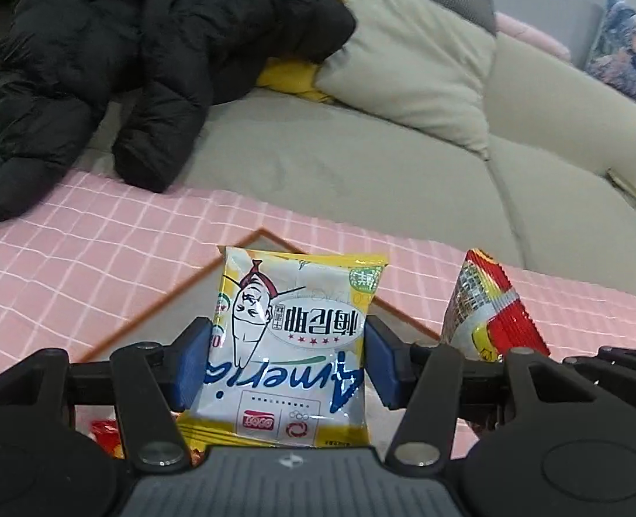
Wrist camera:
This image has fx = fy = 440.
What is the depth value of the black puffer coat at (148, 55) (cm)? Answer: Maybe 58.3 cm.
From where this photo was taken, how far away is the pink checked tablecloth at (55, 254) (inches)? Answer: About 17.4 in.
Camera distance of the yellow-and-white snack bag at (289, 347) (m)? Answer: Roughly 0.144 m from the viewpoint.
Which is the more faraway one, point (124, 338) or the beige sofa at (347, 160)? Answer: That would be the beige sofa at (347, 160).
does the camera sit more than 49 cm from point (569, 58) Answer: Yes
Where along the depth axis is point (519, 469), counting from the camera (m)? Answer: It's about 0.056 m away.
